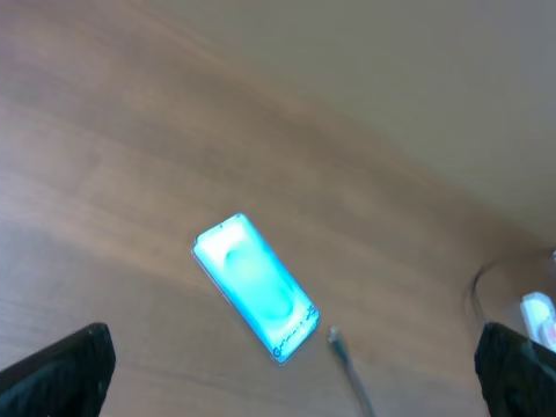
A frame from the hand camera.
### What's the distance to pixel (326, 199) from the camera position (centimeters)?
50.8

### Which has the larger depth value, pixel (264, 114) or pixel (144, 123)?
pixel (264, 114)

### Find the depth of pixel (344, 257). Use centimeters.
46.8

### hey which is further back, pixel (251, 66) or pixel (60, 366)
pixel (251, 66)

